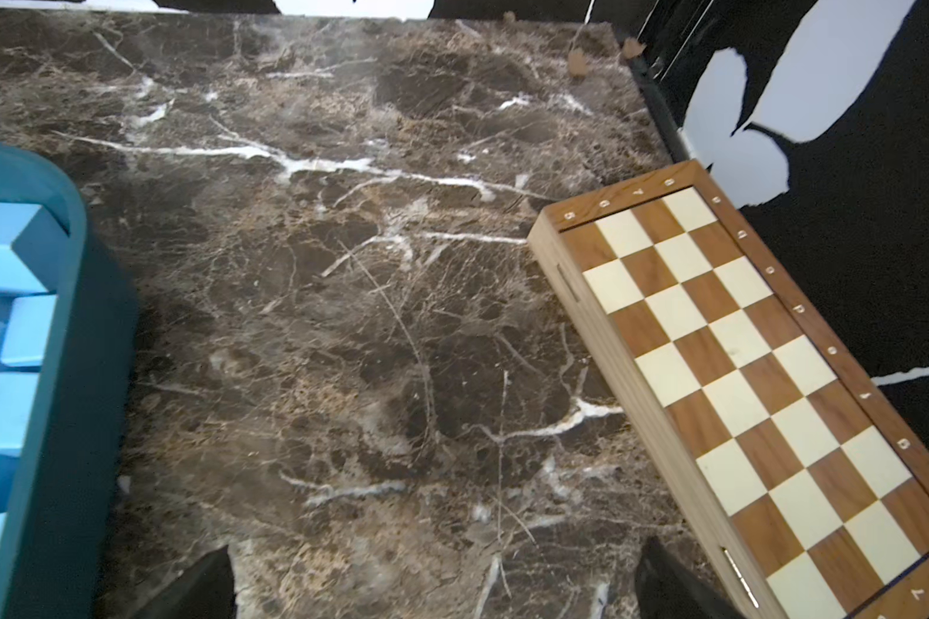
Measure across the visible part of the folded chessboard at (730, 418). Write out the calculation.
Actual span ≈ 12.6 cm
Edge pixels: (662, 473), (836, 335)
Apparent span = √((836 − 662)² + (473 − 335)²) = 222 px
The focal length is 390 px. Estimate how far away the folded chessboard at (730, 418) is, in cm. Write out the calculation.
Depth = focal length × actual span ÷ apparent span = 390 × 12.6 ÷ 222 = 22.1 cm
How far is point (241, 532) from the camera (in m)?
0.18
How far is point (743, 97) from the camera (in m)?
0.32
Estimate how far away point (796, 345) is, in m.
0.22
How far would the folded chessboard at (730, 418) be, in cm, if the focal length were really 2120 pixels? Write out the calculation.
Depth = focal length × actual span ÷ apparent span = 2120 × 12.6 ÷ 222 = 120.3 cm
